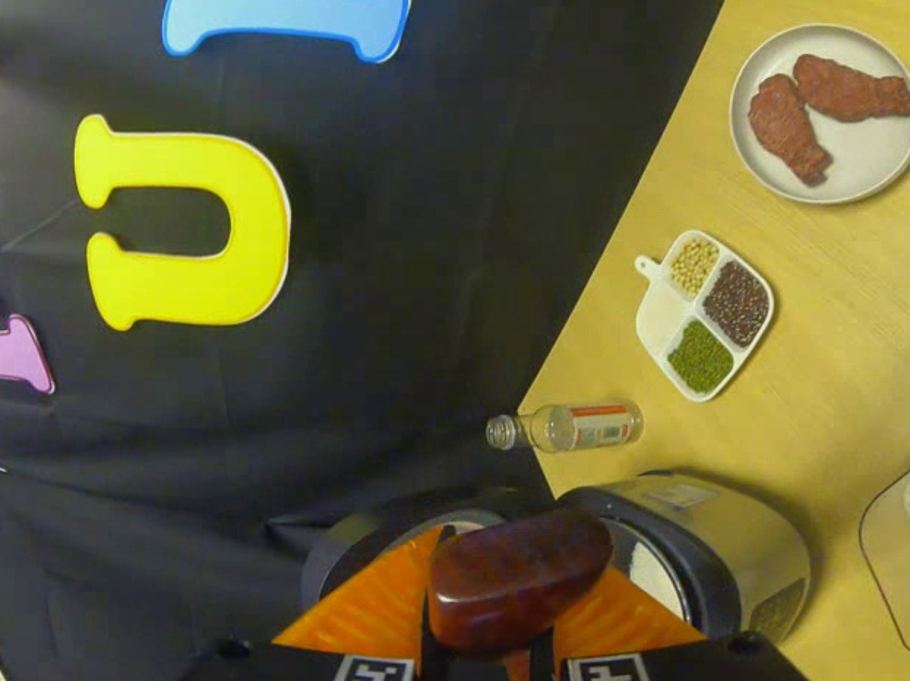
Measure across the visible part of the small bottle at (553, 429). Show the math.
True span ≈ 19.2 cm
Opposite edges: (484, 436), (642, 422)
Span in the image = √((642 − 484)² + (436 − 422)²) = 159 px
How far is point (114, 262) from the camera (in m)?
0.512
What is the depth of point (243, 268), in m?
0.565
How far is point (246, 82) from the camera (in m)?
0.422
